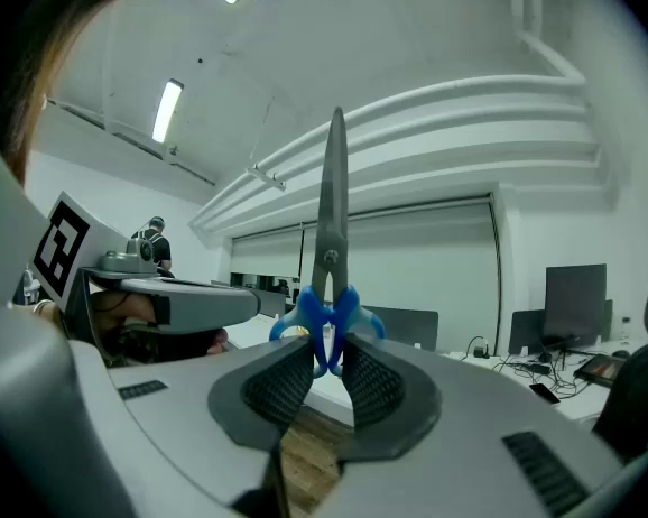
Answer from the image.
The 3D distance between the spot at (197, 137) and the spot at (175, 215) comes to 1.6 metres.
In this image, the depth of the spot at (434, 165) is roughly 1.0 metres.
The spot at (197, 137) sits 2.2 metres from the camera.
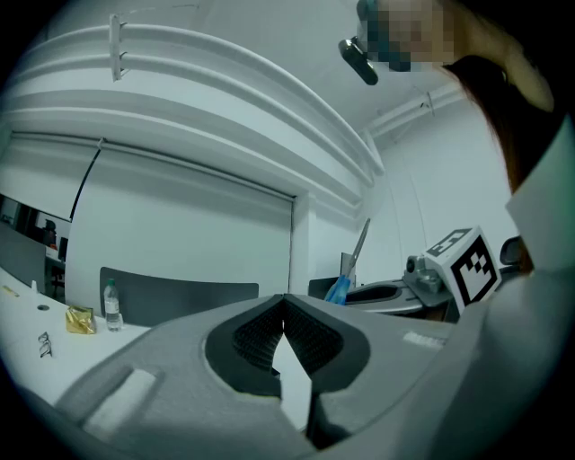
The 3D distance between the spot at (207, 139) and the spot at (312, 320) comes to 1.1 metres.
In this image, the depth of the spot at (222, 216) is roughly 1.0 metres.
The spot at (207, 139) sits 0.8 metres from the camera.
